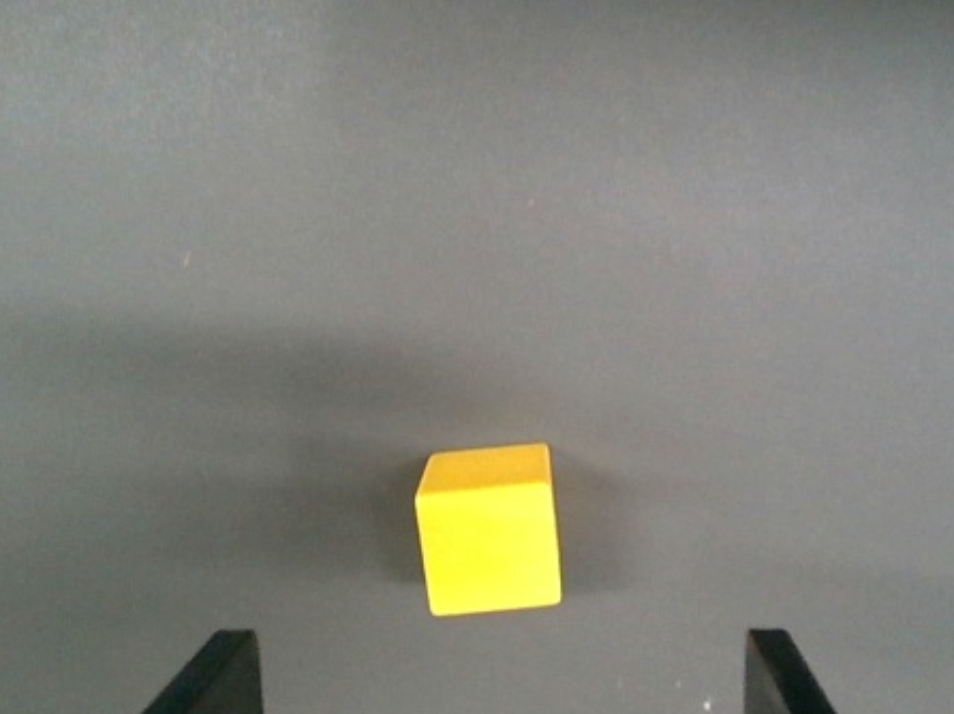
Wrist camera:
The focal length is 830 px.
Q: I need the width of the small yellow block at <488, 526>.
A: Approx. 0.051 meters
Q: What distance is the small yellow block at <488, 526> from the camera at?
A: Approx. 0.305 meters
